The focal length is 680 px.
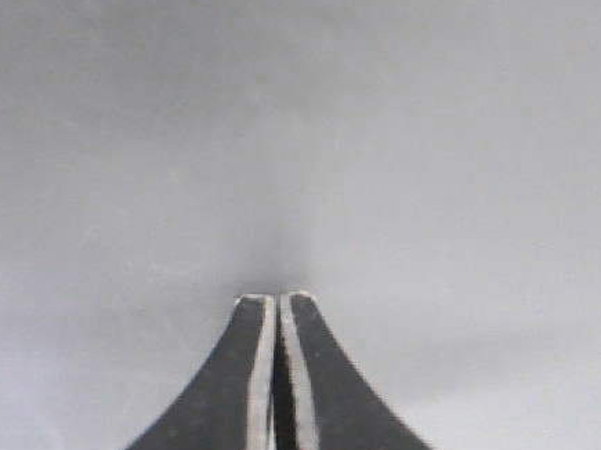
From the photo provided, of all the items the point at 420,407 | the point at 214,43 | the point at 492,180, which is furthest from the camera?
the point at 420,407

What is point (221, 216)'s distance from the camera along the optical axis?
0.372 ft

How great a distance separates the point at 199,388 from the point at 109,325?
0.135 feet

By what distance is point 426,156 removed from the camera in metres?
0.12

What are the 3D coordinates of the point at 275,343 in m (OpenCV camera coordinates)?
(-0.004, 0.017, 0.101)

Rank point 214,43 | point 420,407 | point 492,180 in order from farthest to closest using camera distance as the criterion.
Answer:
1. point 420,407
2. point 492,180
3. point 214,43

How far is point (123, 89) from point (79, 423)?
2.99 inches

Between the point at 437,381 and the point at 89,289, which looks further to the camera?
the point at 437,381

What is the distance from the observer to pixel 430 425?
0.526 ft

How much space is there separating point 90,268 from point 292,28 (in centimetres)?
5.3

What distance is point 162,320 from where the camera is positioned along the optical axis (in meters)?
0.12

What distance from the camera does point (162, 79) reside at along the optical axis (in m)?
0.10

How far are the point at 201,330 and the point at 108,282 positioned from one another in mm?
21

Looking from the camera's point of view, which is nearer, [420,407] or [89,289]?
[89,289]

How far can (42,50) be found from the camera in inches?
3.55

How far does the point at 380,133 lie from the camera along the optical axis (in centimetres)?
11.0

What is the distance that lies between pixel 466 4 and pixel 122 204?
6.1 cm

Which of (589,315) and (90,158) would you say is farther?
(589,315)

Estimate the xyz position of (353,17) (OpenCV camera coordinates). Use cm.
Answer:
(0.8, -3.0, 9.7)

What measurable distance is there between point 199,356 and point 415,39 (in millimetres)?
68

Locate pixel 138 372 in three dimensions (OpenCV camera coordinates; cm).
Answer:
(-3.1, 2.8, 13.4)

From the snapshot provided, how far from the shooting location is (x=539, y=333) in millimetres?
153

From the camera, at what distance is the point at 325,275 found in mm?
127
